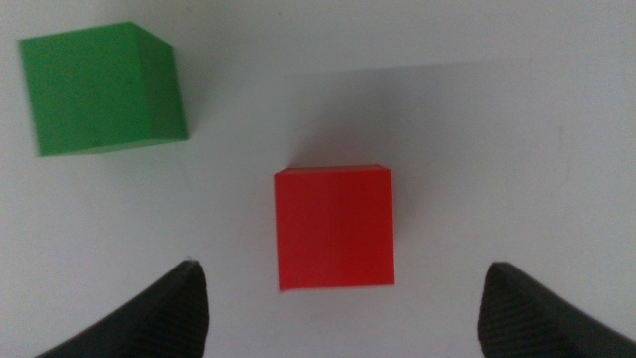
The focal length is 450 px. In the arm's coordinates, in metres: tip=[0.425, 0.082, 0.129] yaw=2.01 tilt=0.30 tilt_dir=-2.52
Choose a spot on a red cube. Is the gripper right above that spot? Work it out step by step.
Red cube: pixel (334, 225)
Going straight down, the gripper lands at: (344, 244)
Offset right in the image ~ -0.004 m
Offset up in the image ~ 0.008 m
Image right, in the arm's axes = (cos(yaw), sin(yaw)) = (cos(2.01), sin(2.01)) = (-0.425, 0.905)
Image up, in the arm's axes = (-sin(yaw), cos(yaw)) = (-0.905, -0.425)
Move = offset right * image right + offset up * image up = -0.004 * (-0.425, 0.905) + 0.008 * (-0.905, -0.425) = (-0.006, -0.007) m
Target = tip + move = (0.425, 0.082) + (-0.006, -0.007) = (0.419, 0.075) m
Length of the move = sqrt((-0.006)**2 + (-0.007)**2) = 0.009 m
Lined up (within 0.02 m)? 0.009 < 0.02, so yes
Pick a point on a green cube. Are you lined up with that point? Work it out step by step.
Green cube: pixel (100, 73)
Going straight down, the gripper lands at: (344, 244)
Offset right in the image ~ -0.103 m
Offset up in the image ~ 0.070 m
Image right, in the arm's axes = (cos(yaw), sin(yaw)) = (cos(2.01), sin(2.01)) = (-0.425, 0.905)
Image up, in the arm's axes = (-sin(yaw), cos(yaw)) = (-0.905, -0.425)
Move = offset right * image right + offset up * image up = -0.103 * (-0.425, 0.905) + 0.070 * (-0.905, -0.425) = (-0.020, -0.123) m
Target = tip + move = (0.425, 0.082) + (-0.020, -0.123) = (0.405, -0.041) m
Length of the move = sqrt((-0.020)**2 + (-0.123)**2) = 0.125 m
Lined up (within 0.02 m)? 0.125 >= 0.02, so no
